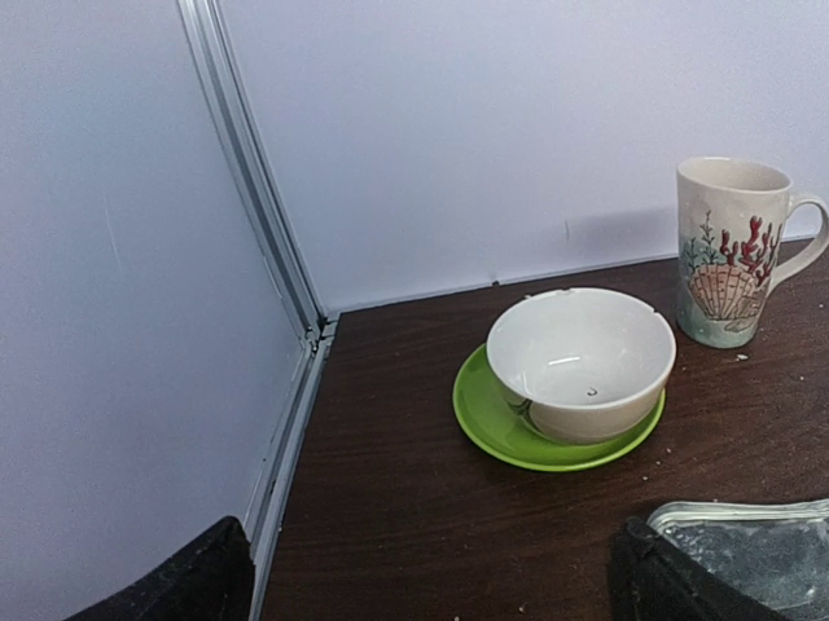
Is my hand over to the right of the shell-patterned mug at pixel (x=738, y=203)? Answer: No.
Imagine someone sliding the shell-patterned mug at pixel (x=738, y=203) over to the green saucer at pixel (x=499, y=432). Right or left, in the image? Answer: Left.
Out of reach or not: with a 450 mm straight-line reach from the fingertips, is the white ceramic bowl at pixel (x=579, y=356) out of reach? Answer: No.
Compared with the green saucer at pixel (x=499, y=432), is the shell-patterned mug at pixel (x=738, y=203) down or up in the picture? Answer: Up.
